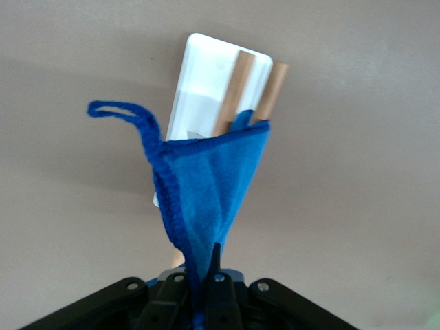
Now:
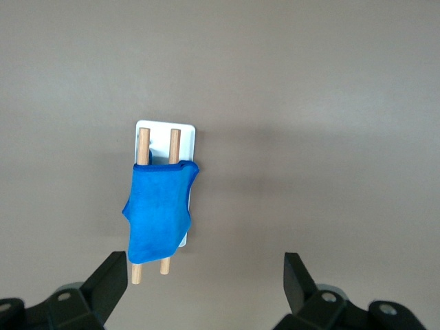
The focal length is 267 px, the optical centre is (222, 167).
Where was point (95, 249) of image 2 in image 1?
[100, 209]
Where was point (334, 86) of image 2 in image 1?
out of view
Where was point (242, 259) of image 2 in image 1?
[279, 233]
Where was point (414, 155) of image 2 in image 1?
out of view
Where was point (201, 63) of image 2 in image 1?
out of view
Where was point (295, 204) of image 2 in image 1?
[357, 179]
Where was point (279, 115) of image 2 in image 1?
[380, 63]
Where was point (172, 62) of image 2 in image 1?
out of view
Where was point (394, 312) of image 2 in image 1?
on the gripper
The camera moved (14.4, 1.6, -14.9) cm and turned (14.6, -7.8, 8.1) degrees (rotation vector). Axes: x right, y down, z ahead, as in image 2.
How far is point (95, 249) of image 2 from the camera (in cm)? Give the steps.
Same point in image 1: (100, 209)
Lens distortion: small
Without the rotation = (100, 209) rotated by (-14.6, 7.8, -8.1) degrees = (146, 294)
Disparity in x = 146 - 95 = 51 px
Pixels from centre = 146 - 222 = -76 px
Depth = (focal length × move right - pixels from centre × move ahead) / disparity = (267 × 14.4 - (-76) × (-14.9)) / 51 = (3844.8 - 1132.4) / 51 = 2712.4 / 51 = 53.2 cm
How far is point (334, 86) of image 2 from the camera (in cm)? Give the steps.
Same point in image 1: out of view, so can't triangulate
Depth ≈ 51.3 cm
